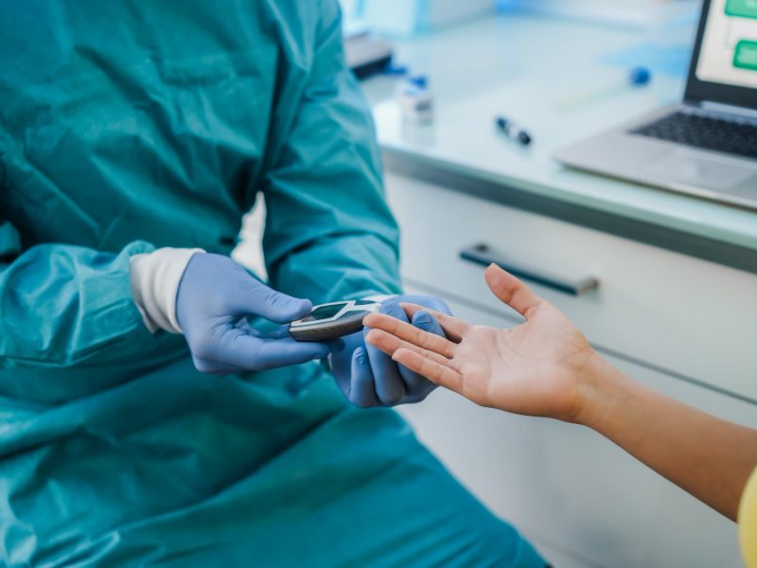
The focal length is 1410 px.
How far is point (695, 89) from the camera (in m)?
1.445
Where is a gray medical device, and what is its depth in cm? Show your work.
Pixel: (332, 320)
Opposite edges: (290, 334), (380, 305)
Size in the image = √((380 − 290)² + (334 − 305)²) = 95 px
Physical size ≈ 7.4 cm
Distance from the camera = focal length × physical size / size in the image = 1410 × 7.4 / 95 = 109.8 cm
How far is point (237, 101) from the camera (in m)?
1.257
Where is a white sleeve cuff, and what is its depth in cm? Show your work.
Pixel: (159, 286)
Opposite edges: (153, 332), (164, 248)
Size in the image = √((164 − 153)² + (332 − 248)²) = 85 px
Physical size ≈ 6.9 cm
Distance from the camera = focal length × physical size / size in the image = 1410 × 6.9 / 85 = 114.5 cm
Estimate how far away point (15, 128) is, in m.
1.148
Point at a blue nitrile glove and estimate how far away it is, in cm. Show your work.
Pixel: (227, 315)
Opposite edges: (180, 283), (324, 357)
Size in the image = √((324 − 180)² + (357 − 283)²) = 162 px
Physical size ≈ 12.8 cm
Distance from the camera = focal length × physical size / size in the image = 1410 × 12.8 / 162 = 111.4 cm
